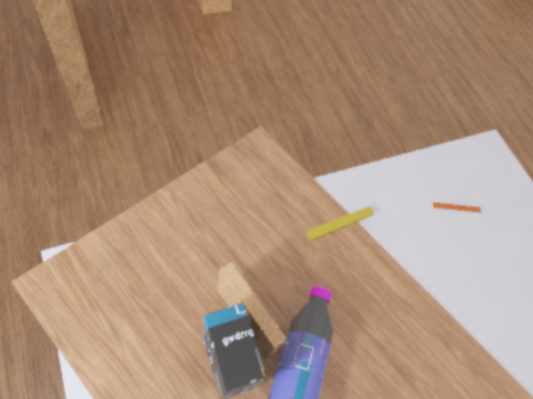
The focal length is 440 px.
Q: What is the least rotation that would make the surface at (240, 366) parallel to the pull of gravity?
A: 90°
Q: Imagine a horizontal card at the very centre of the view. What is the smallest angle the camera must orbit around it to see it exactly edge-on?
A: 61°
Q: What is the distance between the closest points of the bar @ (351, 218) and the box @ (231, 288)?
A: 14.5cm
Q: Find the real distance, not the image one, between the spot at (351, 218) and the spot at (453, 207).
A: 20.0cm
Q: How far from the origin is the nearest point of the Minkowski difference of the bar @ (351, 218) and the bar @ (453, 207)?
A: 11.9cm
